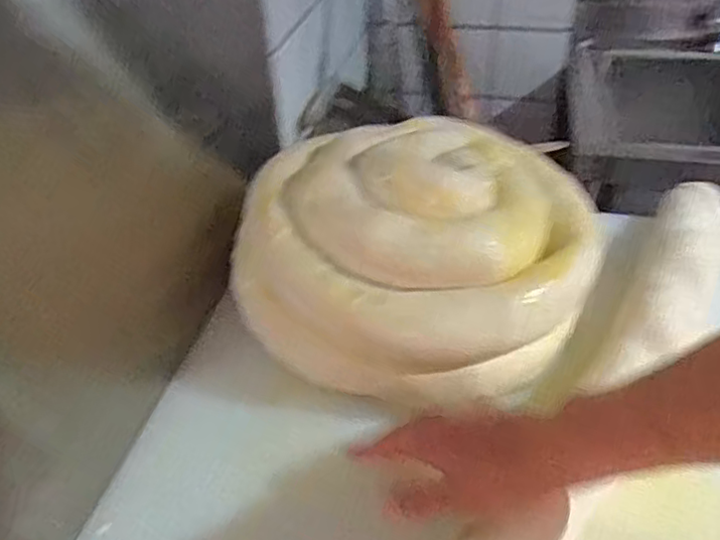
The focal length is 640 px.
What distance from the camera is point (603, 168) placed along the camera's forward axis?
104.3 centimetres

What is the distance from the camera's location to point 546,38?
52.84 inches

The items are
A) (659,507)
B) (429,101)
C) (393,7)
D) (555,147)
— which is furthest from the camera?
(429,101)

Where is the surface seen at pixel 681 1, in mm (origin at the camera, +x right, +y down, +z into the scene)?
(705, -589, 1404)

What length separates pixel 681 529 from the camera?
19.51 inches

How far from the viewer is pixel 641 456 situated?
0.398 metres

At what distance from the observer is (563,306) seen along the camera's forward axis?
1.843ft

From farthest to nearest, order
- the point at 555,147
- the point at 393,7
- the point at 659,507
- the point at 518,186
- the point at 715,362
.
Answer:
the point at 393,7, the point at 555,147, the point at 518,186, the point at 659,507, the point at 715,362

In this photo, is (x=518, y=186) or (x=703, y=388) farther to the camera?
(x=518, y=186)

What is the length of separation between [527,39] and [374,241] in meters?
0.965

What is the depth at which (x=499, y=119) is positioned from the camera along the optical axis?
145.9 cm

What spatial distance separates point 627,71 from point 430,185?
1.032 meters

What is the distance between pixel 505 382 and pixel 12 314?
492mm

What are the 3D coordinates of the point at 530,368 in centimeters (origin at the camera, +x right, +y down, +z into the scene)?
(15.8, 9.1, 59.5)

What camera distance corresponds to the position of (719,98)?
1.376 metres

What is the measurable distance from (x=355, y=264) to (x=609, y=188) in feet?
2.209

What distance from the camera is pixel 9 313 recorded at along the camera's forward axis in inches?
25.41

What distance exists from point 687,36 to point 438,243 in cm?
120.0

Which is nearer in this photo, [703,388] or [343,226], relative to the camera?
[703,388]

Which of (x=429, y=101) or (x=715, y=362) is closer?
(x=715, y=362)

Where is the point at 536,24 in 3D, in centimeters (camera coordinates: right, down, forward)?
(35.7, -49.7, 129.8)

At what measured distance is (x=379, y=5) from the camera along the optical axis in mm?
1294

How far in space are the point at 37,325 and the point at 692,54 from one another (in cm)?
136.8
